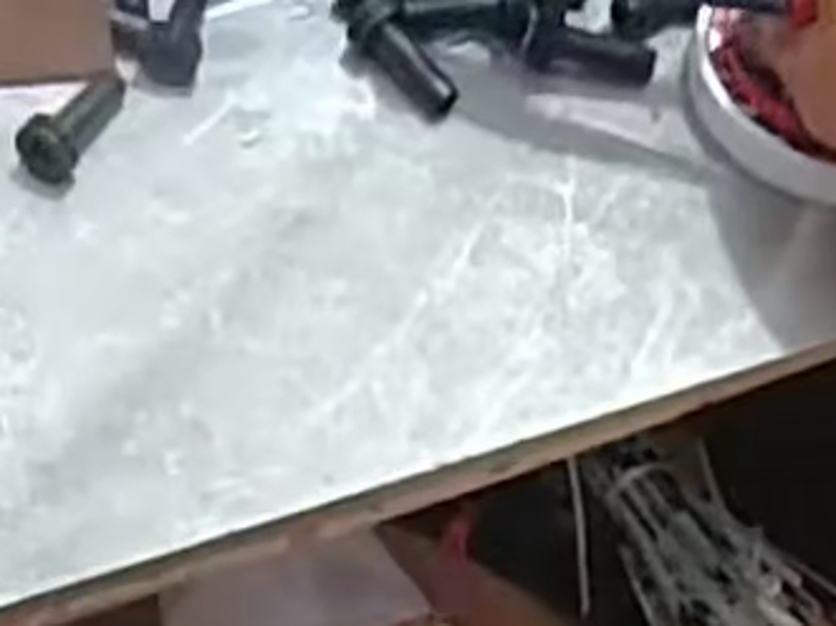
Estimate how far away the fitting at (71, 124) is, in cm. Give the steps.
Opposite edges: (115, 71), (38, 186)
Real size ≈ 3.9 cm
Size in the image = √((115 − 38)² + (186 − 71)²) = 138 px
Focal length ≈ 1530 px
Distance from the camera = focal length × real size / size in the image = 1530 × 3.9 / 138 = 43.2 cm
